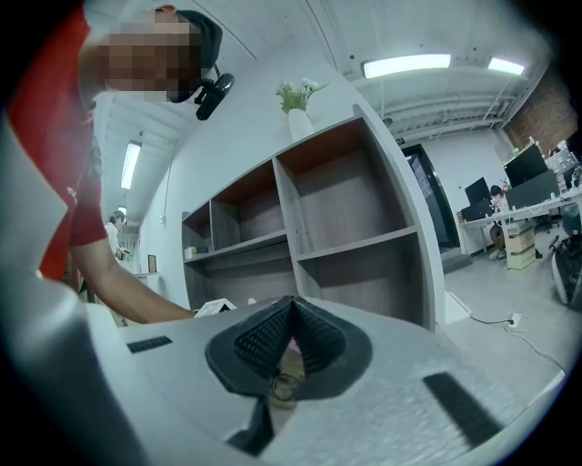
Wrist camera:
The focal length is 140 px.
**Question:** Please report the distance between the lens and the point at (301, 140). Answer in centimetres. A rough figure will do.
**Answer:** 31 centimetres.

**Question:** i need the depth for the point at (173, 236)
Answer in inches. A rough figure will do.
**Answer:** 41 inches.

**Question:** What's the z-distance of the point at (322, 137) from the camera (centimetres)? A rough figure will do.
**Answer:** 31 centimetres.

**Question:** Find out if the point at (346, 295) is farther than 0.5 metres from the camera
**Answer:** Nope.

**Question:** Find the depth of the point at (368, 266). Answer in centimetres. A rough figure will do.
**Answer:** 34 centimetres.

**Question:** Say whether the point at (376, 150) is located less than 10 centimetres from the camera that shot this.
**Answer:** Nope.

